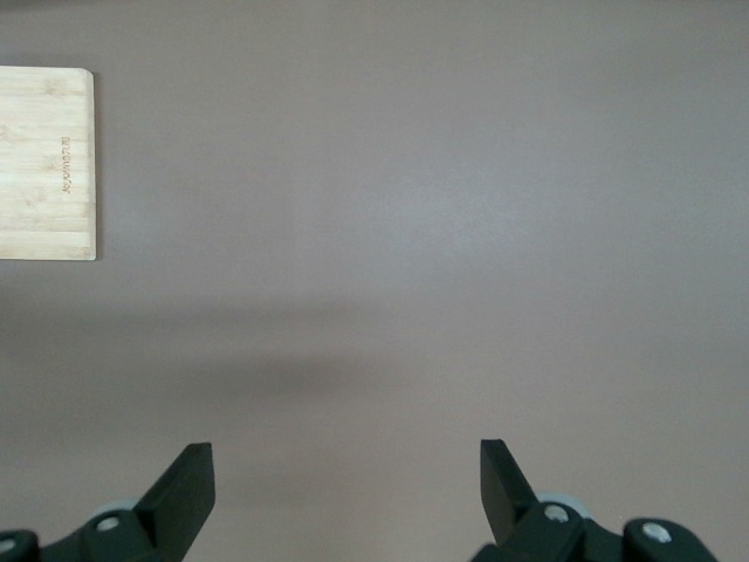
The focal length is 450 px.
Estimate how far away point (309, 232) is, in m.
0.584
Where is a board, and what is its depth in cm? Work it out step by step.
Pixel: (48, 175)
Edges: (47, 68), (47, 259)
Size in the image = 259 − 68 = 191 px
Real size ≈ 23.7 cm
Distance from the camera = focal length × real size / size in the image = 450 × 23.7 / 191 = 55.8 cm
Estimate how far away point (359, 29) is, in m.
0.568
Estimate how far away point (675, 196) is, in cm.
58.0
